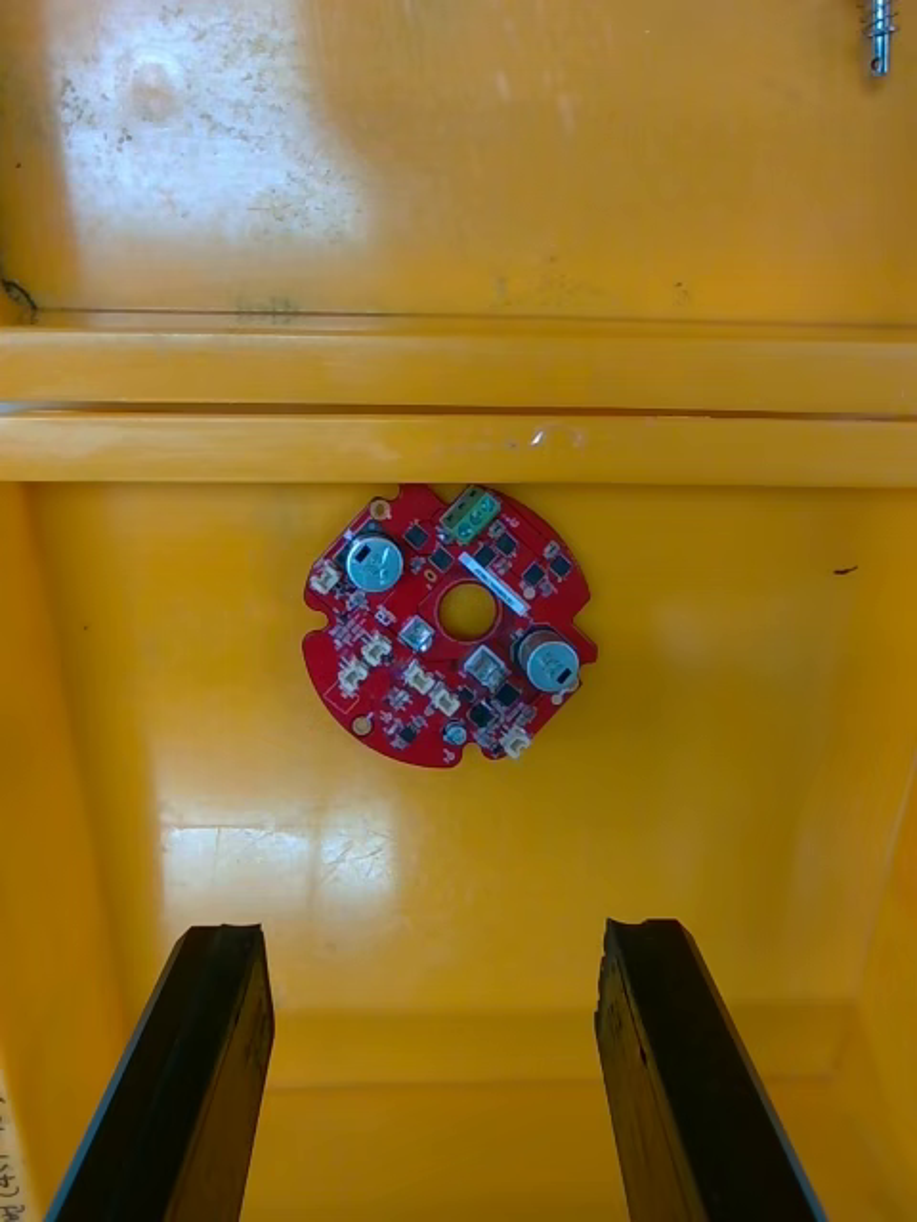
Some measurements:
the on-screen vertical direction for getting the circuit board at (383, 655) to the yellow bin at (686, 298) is up
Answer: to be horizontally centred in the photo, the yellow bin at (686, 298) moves left.
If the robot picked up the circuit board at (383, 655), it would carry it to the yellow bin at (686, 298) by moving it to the right in the frame.
